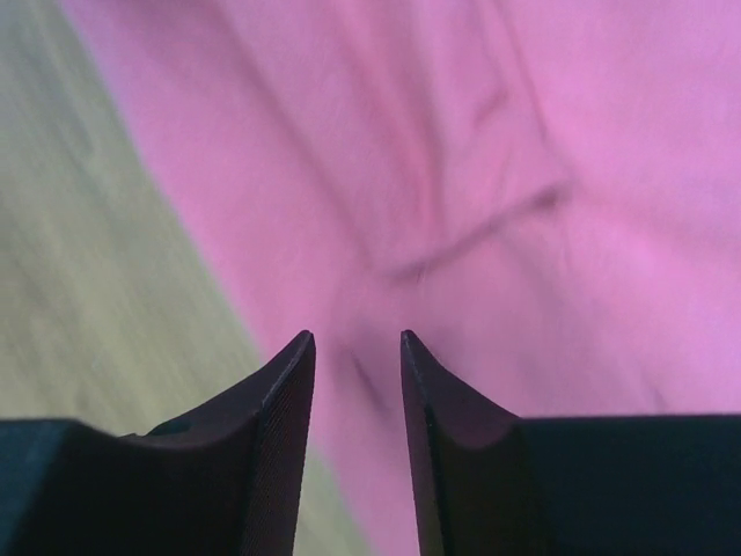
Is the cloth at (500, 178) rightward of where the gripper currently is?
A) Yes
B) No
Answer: A) Yes
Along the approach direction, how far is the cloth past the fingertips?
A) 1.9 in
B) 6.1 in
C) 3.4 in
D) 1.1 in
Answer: A) 1.9 in
